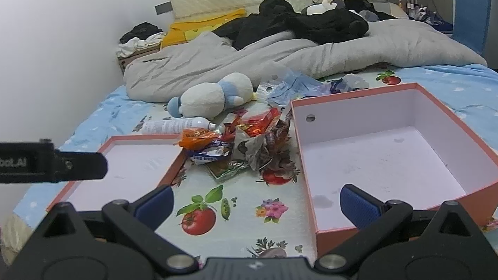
- Would the part of the salmon box near (393, 142) survive a crop that discards the right half of the image?
= no
- To put the salmon box near (393, 142) dead centre, is aiming the camera a bit more to the right the correct fix?
= yes
